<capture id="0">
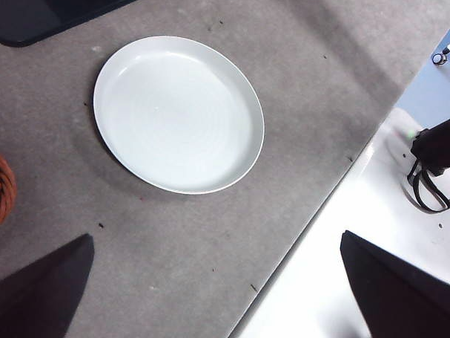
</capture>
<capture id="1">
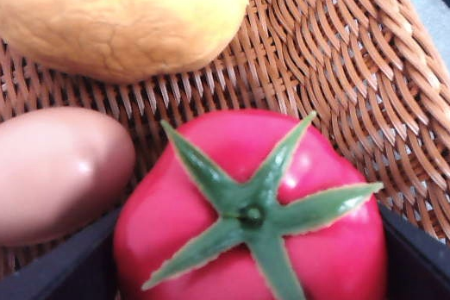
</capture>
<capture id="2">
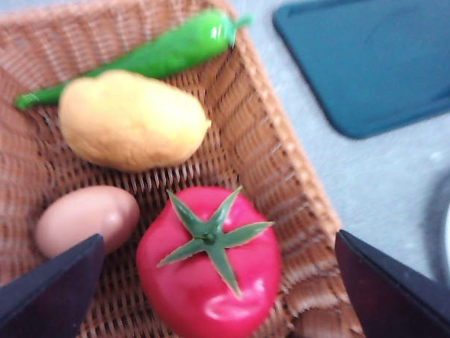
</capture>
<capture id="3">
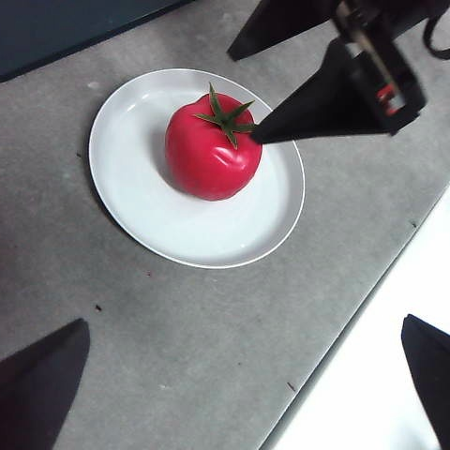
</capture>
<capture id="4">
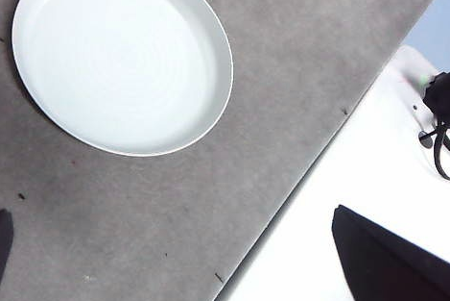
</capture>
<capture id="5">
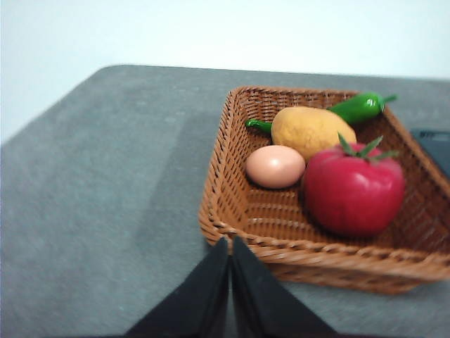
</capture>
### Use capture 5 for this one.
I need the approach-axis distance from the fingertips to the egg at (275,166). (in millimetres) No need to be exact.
182

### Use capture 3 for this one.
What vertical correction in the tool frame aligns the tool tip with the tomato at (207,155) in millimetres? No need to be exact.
10 up

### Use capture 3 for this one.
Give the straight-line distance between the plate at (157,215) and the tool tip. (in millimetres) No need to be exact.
234

